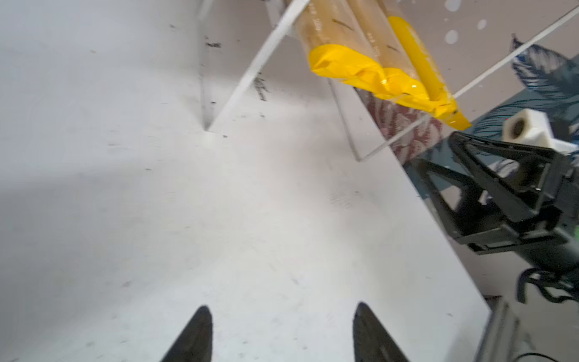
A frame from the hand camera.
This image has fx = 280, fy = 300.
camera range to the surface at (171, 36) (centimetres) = 38
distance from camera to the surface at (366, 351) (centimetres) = 8
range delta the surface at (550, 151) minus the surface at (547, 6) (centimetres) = -21
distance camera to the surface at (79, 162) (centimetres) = 25
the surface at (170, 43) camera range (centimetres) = 37
